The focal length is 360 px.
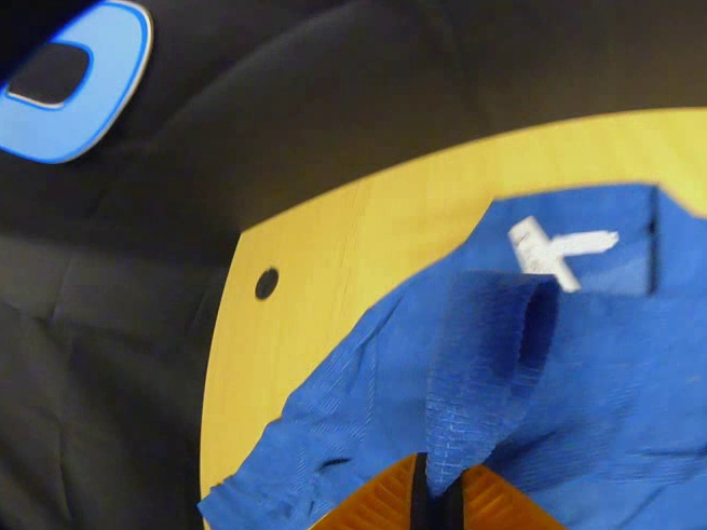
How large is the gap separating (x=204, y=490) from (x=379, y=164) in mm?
610

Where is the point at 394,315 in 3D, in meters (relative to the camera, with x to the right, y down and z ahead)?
(0.038, 0.054, 0.319)

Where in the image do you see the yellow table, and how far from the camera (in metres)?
(341, 235), 0.452 metres

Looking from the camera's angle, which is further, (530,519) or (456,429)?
(456,429)

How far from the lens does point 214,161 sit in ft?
1.341

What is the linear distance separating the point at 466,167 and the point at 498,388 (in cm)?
33.2

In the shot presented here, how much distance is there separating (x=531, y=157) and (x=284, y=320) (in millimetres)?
375

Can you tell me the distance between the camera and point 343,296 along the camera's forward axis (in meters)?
0.396

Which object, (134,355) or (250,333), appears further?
(134,355)

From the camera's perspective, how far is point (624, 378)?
0.532ft

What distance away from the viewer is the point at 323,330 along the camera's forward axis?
0.389 meters

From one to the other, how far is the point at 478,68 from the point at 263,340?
0.440 metres

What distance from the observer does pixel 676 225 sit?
18.7 cm

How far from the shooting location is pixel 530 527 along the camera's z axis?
0.058 meters

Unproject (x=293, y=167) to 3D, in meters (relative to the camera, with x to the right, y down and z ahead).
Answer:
(-0.084, -0.147, 0.442)

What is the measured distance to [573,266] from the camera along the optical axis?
241 millimetres

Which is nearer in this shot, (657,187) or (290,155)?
(657,187)

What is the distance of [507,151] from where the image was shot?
13.89 inches
